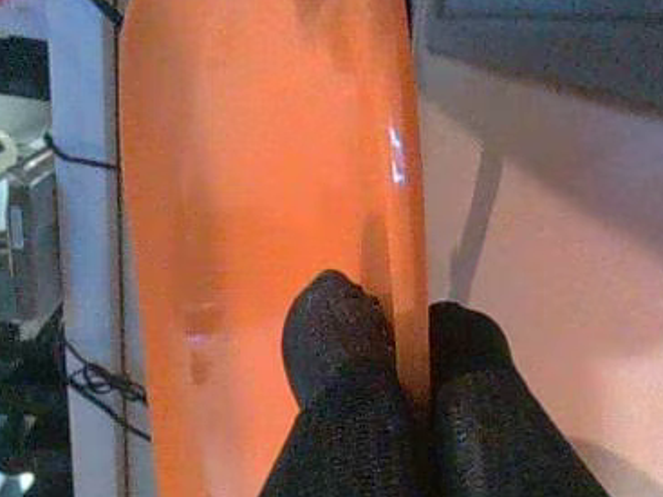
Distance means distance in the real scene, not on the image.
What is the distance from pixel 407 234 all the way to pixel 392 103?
0.013 meters

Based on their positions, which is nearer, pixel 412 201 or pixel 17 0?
pixel 412 201

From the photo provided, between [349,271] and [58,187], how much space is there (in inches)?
16.95

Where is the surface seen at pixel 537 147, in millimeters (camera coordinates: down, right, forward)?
(-37, 76, 269)

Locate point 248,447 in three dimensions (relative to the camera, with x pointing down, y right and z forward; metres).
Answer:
(0.057, -0.024, 0.206)

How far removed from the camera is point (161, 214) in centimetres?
26.3

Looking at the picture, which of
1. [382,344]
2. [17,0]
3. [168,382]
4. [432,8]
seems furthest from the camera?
[17,0]

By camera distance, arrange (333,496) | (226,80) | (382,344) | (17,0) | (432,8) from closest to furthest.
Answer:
(333,496)
(382,344)
(226,80)
(432,8)
(17,0)

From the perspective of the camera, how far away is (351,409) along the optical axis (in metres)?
0.072

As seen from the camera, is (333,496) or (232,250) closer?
(333,496)

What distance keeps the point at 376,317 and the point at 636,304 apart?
4.64 inches

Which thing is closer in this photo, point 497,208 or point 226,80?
point 226,80

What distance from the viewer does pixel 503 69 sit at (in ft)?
1.031

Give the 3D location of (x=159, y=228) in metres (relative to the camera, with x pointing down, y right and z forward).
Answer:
(-0.007, -0.062, 0.265)

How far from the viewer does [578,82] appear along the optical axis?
0.755ft

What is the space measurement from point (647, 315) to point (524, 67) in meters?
0.137

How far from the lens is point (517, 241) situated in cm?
28.2

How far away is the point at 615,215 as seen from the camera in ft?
0.666

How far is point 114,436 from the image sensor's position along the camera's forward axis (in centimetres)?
58.4

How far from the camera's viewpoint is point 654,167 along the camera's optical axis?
0.183 metres

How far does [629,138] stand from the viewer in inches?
7.73

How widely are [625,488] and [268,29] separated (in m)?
0.145

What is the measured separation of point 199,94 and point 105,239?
1.135 feet
